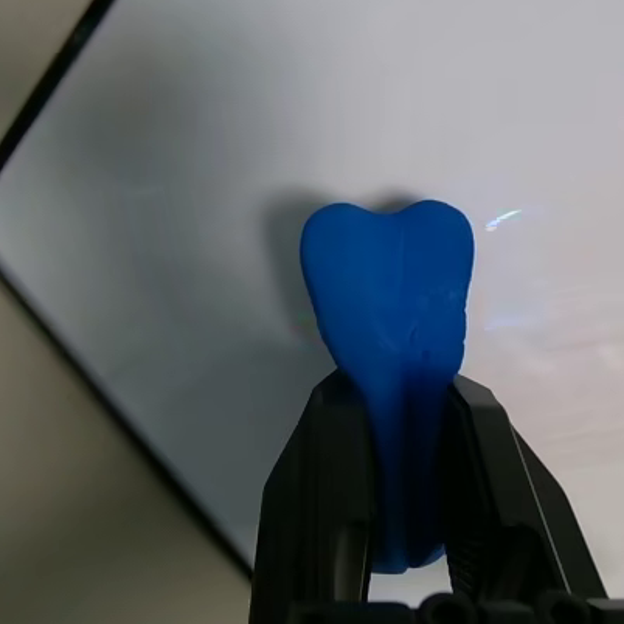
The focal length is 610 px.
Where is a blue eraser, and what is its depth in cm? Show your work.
Pixel: (385, 273)
Edge pixels: (387, 214), (387, 572)
Apparent span = 572 - 214 = 358 px
Actual span: about 6.8 cm
Depth = focal length * actual span / apparent span = 610 * 6.8 / 358 = 11.6 cm
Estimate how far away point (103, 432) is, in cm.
15.5
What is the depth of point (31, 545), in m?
0.156
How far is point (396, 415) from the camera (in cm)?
11.4
